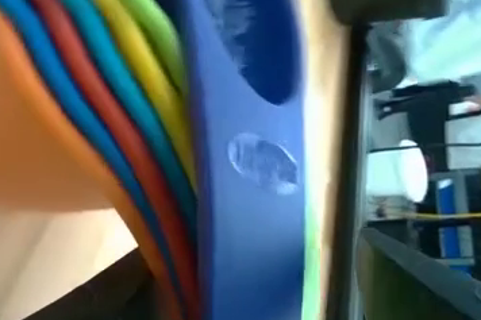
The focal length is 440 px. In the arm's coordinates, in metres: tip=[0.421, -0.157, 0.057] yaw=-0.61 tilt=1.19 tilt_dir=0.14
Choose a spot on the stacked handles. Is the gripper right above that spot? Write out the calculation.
Stacked handles: pixel (207, 262)
Where the gripper would land: (92, 259)
Error right in the image: about -0.044 m, after correcting for the viewing angle (in raw pixels, the point is right of the landing spot)
Error up in the image: about -0.010 m
Image right, in the arm's axes = (cos(yaw), sin(yaw)) = (cos(-0.61), sin(-0.61)) = (0.820, -0.573)
Image up, in the arm's axes = (-sin(yaw), cos(yaw)) = (0.573, 0.820)
Move = error right * image right + error up * image up = -0.044 * (0.820, -0.573) + (-0.010) * (0.573, 0.820) = (-0.042, 0.017) m
Target = tip + move = (0.421, -0.157) + (-0.042, 0.017) = (0.379, -0.140) m
Length of the move = sqrt((-0.042)^2 + 0.017^2) = 0.045 m
Lined up (within 0.02 m)? 0.045 >= 0.02, so no
